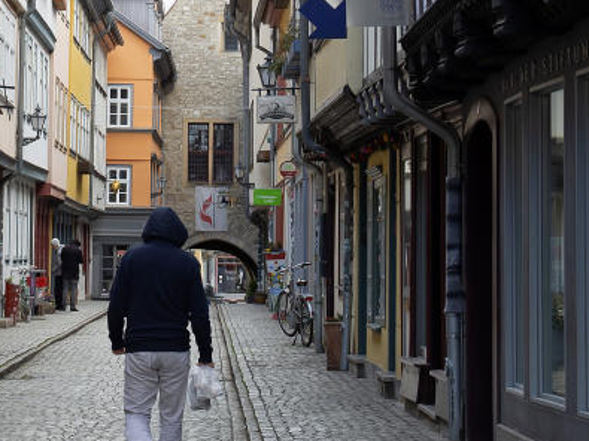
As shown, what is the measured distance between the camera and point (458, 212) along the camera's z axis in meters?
12.6

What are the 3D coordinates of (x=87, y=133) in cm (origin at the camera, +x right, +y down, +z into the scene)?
(-674, -284, 4725)

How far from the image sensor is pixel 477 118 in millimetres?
11840

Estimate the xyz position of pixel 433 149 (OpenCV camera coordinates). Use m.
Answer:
(1.37, -0.71, 14.78)

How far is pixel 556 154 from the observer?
388 inches

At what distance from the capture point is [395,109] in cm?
1451

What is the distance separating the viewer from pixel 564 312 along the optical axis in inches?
378

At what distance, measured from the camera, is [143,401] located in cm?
958

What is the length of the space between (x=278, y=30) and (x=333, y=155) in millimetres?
15423

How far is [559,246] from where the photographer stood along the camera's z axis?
32.3 feet

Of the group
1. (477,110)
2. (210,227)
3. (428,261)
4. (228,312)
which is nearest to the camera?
(477,110)

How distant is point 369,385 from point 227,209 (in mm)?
38328

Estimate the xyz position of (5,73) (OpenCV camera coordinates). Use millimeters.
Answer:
(-5766, -2934, 28766)

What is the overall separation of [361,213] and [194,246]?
38.6m

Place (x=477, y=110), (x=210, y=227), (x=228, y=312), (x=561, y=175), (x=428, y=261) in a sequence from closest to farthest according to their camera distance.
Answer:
(x=561, y=175) → (x=477, y=110) → (x=428, y=261) → (x=228, y=312) → (x=210, y=227)

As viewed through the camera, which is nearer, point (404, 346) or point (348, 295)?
point (404, 346)

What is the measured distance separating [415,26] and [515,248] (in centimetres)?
255

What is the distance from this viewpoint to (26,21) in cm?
3081

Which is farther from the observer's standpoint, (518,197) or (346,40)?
(346,40)

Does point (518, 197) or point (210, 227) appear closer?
point (518, 197)

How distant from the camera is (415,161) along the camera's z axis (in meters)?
16.2

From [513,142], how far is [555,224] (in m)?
1.09

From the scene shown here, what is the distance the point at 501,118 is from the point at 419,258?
4.92m
